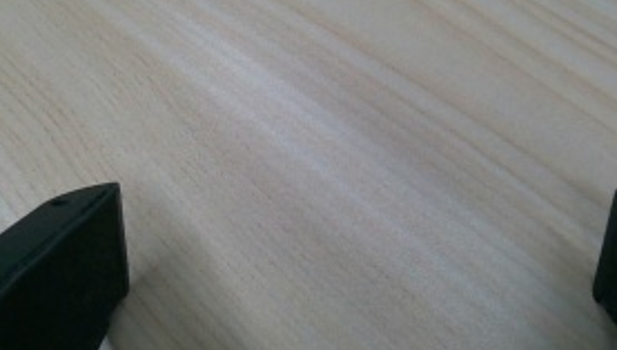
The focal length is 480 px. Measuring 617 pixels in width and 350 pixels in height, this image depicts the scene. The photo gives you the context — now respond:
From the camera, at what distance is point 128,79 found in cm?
12.1

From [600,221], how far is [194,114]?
0.094 meters

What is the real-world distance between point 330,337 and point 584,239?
5.7 cm

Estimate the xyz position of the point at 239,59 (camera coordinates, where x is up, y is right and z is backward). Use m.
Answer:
(0.030, -0.018, -0.123)

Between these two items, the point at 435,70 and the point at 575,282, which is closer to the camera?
the point at 575,282

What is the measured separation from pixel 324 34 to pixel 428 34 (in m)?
0.027

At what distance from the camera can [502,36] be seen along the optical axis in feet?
0.410

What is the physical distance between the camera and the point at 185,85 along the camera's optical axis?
12.0 cm

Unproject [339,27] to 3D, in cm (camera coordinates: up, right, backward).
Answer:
(3.9, 0.8, -12.7)

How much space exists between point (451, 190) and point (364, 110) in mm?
28

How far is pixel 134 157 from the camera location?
111 millimetres

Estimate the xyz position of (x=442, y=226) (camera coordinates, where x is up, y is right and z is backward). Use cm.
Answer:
(-1.1, 2.8, -10.3)

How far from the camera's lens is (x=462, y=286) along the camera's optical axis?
98mm

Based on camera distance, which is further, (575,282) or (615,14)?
(615,14)

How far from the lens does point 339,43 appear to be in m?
0.125

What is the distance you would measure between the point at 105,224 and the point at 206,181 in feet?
0.110

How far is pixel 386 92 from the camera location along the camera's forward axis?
11.8cm

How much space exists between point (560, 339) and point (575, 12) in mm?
87

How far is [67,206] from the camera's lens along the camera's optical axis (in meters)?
0.074

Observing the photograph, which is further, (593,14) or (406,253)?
(593,14)

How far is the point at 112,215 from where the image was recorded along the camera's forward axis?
0.259 ft
